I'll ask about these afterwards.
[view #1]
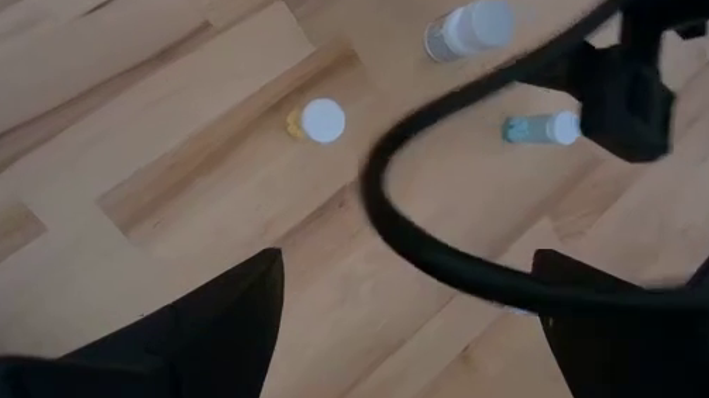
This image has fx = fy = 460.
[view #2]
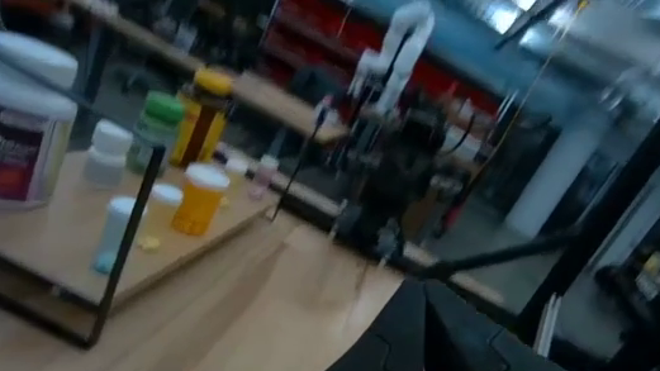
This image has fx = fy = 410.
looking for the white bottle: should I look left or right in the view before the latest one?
right

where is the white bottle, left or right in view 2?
left

